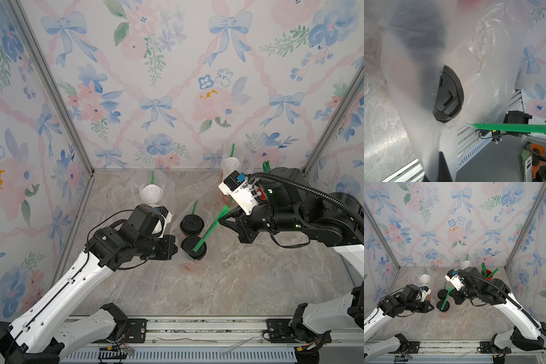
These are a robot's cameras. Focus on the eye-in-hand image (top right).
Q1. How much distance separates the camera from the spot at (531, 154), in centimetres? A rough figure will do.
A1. Approximately 77 centimetres

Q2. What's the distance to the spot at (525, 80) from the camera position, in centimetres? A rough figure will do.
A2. Approximately 71 centimetres

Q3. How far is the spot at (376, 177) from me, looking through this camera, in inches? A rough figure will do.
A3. Approximately 9 inches

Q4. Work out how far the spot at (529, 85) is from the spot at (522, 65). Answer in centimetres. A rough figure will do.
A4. Approximately 11 centimetres

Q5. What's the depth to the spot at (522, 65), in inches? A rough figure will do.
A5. Approximately 27 inches

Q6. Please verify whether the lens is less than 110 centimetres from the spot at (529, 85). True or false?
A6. True

